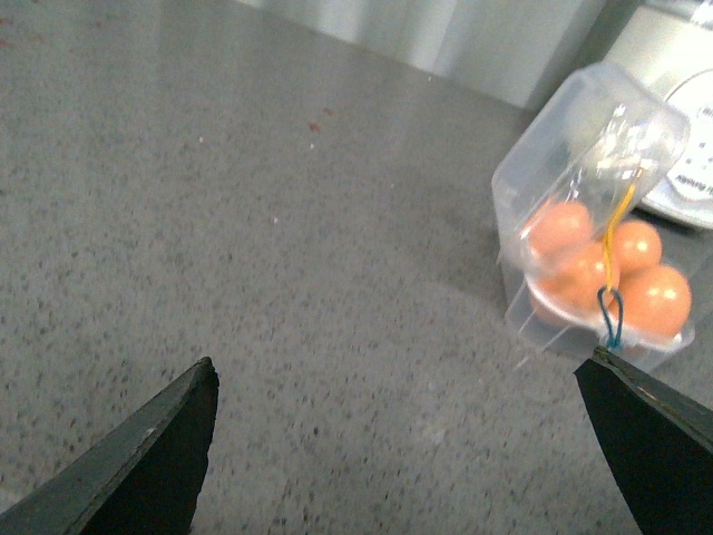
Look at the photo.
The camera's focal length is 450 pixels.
Question: How far should the end effector advance along its axis to be level with the egg at column 657, row 298? Reply in plain English.
Answer: Approx. 0.116 m.

Question: what sideways move puts the gripper in line with the egg at column 657, row 298? Reply in plain English.
Answer: Close to 0.149 m right.

